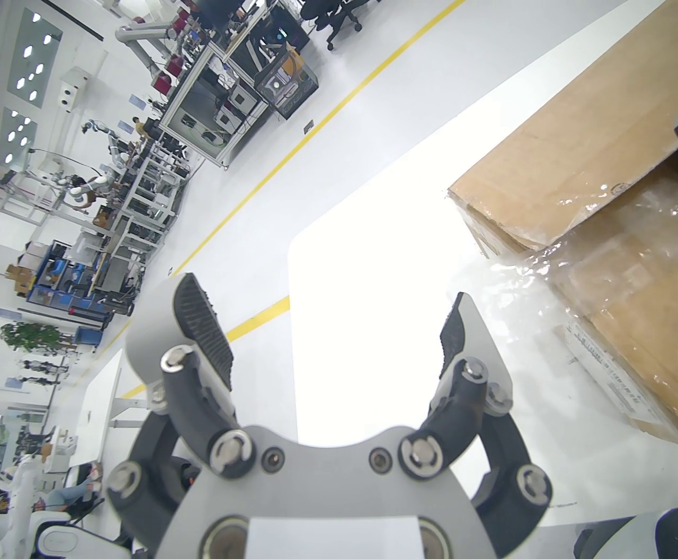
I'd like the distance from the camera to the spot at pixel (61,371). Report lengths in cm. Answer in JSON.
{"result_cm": 486.6}
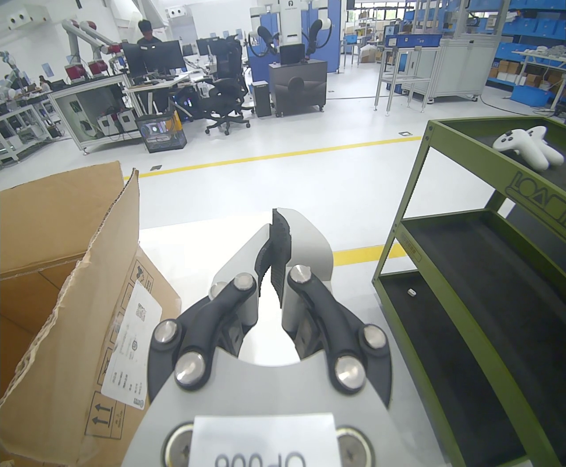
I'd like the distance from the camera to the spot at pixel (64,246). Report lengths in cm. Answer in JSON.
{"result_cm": 28.2}
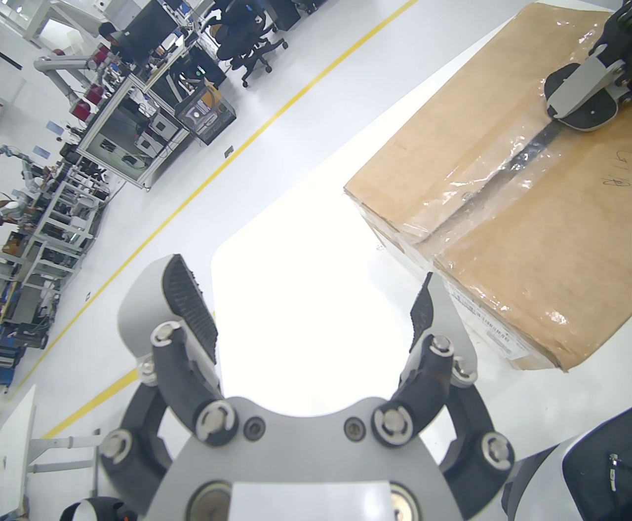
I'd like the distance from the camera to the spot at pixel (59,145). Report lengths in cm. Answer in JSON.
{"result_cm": 422.9}
